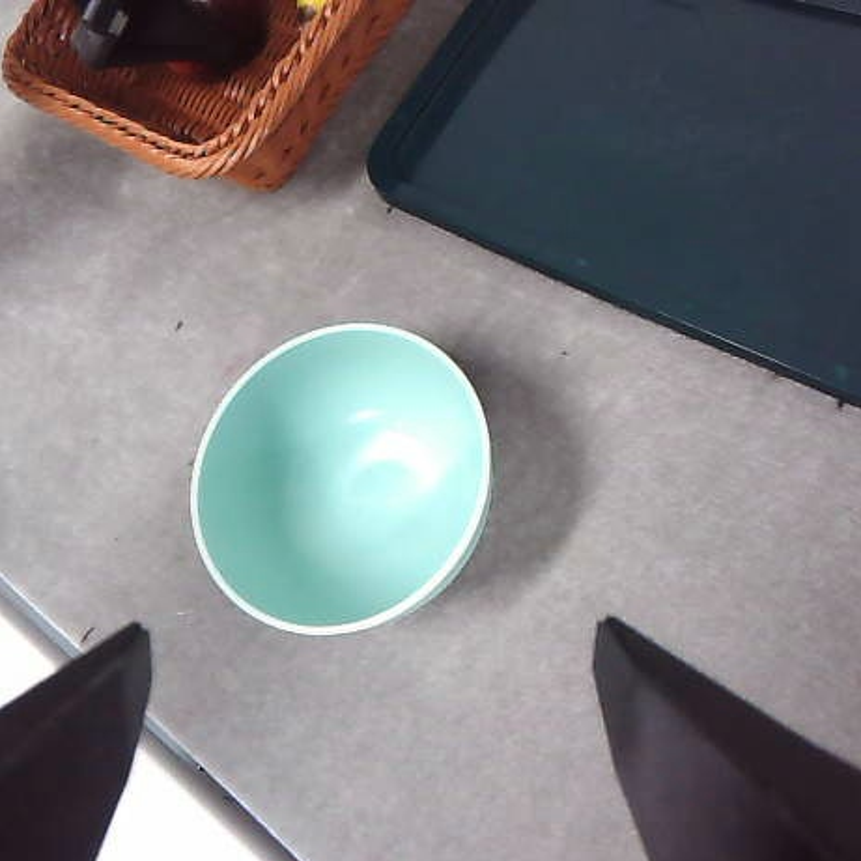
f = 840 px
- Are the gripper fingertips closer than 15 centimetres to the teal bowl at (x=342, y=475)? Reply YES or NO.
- NO
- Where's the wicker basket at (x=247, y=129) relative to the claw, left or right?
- left
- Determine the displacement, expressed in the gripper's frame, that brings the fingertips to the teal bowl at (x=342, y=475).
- left 13 millimetres, down 74 millimetres, forward 235 millimetres
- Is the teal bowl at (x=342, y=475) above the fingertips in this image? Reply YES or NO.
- YES
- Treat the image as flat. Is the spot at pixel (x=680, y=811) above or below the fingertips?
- below
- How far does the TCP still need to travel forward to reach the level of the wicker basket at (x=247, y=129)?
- 295 millimetres
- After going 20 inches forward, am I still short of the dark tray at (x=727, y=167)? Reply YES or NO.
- NO
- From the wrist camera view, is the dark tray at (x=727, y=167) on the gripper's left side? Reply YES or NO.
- NO
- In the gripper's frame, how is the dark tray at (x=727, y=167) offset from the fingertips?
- right 147 millimetres, up 53 millimetres, forward 264 millimetres
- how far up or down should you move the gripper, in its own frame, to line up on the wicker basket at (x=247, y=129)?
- up 67 millimetres
